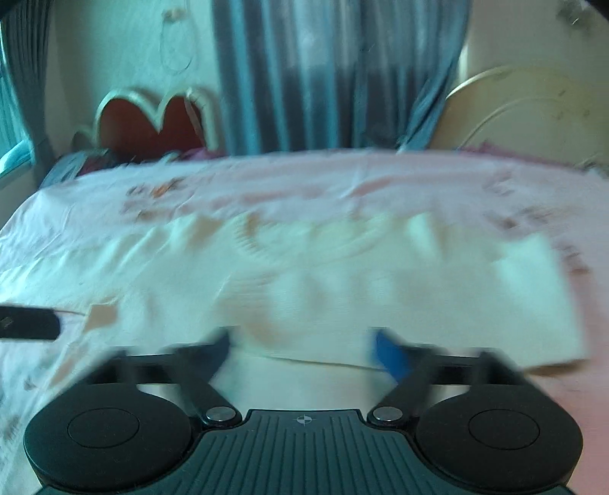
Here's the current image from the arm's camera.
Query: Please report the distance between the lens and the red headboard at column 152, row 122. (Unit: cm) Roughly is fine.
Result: approximately 147 cm
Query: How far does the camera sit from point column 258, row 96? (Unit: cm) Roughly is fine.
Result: approximately 131 cm
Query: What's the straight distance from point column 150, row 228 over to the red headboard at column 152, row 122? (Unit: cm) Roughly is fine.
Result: approximately 162 cm
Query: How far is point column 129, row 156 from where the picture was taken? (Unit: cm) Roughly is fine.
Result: approximately 160 cm
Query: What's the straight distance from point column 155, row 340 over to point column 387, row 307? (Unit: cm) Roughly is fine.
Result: approximately 17 cm
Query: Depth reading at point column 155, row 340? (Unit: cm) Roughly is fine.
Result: approximately 19 cm
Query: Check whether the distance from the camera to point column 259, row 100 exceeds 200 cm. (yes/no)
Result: no
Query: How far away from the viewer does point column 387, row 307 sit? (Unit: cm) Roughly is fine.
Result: approximately 20 cm
